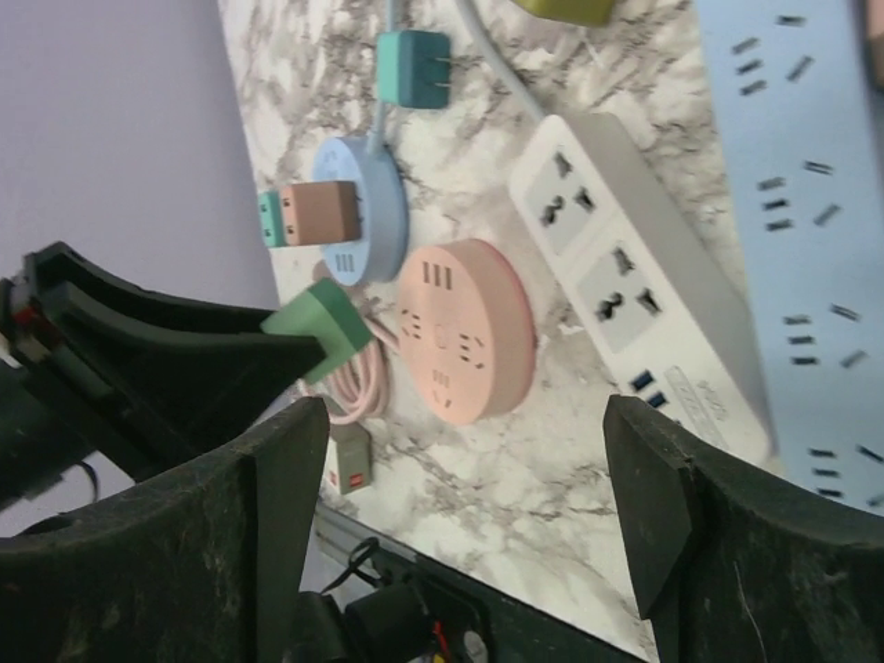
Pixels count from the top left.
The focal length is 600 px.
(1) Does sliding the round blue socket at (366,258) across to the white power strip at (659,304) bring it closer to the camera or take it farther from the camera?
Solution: closer
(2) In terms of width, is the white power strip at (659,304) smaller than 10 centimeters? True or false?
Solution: true
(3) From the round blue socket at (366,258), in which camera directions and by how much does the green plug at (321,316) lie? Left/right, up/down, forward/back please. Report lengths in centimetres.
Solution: left: 0.1, down: 4.4 and back: 10.7
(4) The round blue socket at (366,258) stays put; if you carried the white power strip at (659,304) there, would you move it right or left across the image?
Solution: left
